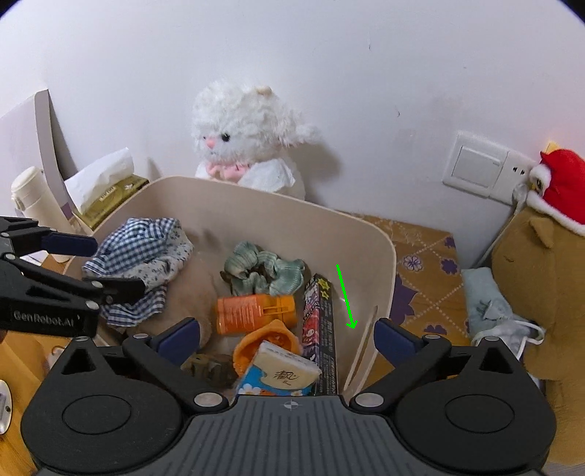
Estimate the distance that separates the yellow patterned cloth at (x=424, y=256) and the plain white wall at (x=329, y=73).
12 inches

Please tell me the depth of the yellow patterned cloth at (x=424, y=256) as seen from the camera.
15 inches

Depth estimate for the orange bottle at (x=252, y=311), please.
10 inches

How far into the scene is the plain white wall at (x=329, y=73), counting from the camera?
11 inches

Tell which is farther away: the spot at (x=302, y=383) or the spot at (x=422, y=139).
the spot at (x=422, y=139)

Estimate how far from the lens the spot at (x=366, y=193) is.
16 inches

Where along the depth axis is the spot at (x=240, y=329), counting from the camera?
10 inches

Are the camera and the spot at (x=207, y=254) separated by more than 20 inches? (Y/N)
N

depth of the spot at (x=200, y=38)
11 inches

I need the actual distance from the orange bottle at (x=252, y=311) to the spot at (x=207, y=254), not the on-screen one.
6 inches

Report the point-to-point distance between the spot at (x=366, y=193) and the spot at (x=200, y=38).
14 inches

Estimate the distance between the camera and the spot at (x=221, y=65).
12 inches

